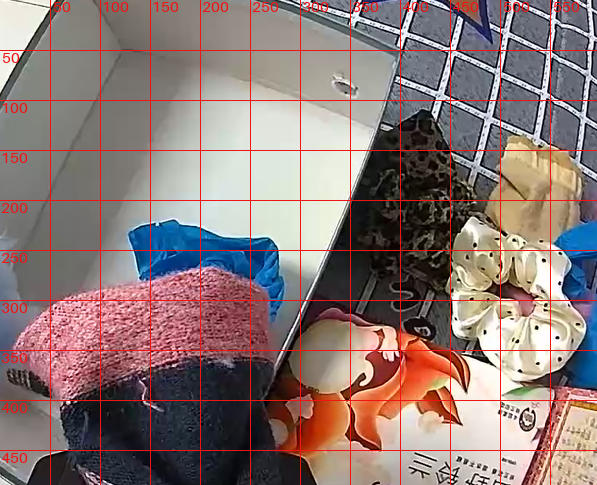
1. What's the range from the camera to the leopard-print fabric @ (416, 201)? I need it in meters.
Estimated at 0.278 meters.
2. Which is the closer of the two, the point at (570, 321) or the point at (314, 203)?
The point at (570, 321).
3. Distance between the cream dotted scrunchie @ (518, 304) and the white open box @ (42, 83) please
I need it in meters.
Estimated: 0.310 meters.
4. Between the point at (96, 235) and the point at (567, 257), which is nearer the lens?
The point at (567, 257) is closer.
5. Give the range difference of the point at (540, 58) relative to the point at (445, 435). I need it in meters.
My estimate is 0.112 meters.
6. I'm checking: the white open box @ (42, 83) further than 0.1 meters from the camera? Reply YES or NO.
YES
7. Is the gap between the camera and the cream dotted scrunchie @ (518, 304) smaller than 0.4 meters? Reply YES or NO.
YES
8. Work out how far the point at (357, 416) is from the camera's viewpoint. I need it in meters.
Somewhere near 0.227 meters.
